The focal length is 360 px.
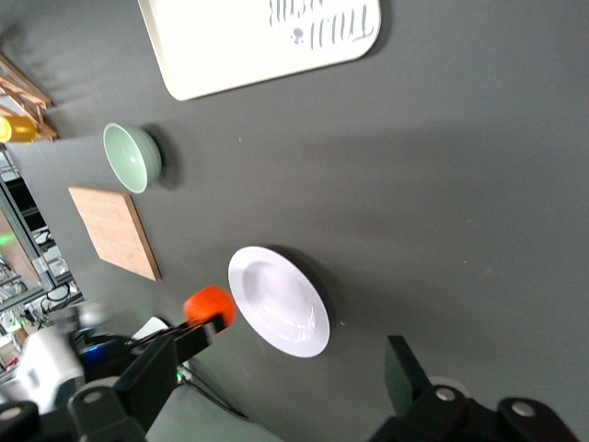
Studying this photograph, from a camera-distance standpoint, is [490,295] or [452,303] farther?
[452,303]

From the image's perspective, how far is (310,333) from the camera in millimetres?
599

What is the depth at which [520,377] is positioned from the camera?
0.42m

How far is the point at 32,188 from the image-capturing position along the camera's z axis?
129.8 centimetres

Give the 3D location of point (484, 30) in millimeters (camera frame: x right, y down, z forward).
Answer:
(163, -167, 308)

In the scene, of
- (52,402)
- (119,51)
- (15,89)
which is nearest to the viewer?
(52,402)

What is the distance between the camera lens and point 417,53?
348mm

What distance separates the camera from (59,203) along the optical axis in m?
1.19

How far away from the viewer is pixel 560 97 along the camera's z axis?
0.30 metres

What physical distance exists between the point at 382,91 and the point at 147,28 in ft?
1.30

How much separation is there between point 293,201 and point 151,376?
1.372 ft

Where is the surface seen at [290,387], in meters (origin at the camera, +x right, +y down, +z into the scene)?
(-0.016, 0.357, 0.768)

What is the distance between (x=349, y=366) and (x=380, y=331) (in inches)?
4.73

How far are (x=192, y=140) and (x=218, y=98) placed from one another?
0.11 m

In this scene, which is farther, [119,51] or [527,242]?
[119,51]

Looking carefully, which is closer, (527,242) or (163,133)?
(527,242)

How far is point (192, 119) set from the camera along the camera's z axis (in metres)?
0.59

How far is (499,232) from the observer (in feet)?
1.22

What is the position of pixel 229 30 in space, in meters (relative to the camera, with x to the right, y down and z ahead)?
(-0.090, -0.253, 0.469)

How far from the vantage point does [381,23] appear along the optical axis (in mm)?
355

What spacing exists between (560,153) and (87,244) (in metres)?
1.28

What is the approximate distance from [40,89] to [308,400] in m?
0.99

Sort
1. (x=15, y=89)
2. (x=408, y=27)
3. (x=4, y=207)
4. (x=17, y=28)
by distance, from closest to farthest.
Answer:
1. (x=408, y=27)
2. (x=17, y=28)
3. (x=15, y=89)
4. (x=4, y=207)
